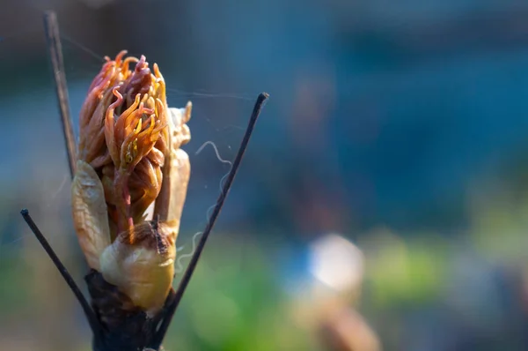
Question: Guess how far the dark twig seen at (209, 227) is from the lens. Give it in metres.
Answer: 0.108 meters.

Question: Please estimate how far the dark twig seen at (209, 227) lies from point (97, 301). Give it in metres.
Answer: 0.016 meters.

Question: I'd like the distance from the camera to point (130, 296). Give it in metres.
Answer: 0.109 meters.

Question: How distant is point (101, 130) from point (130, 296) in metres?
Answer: 0.020 meters.

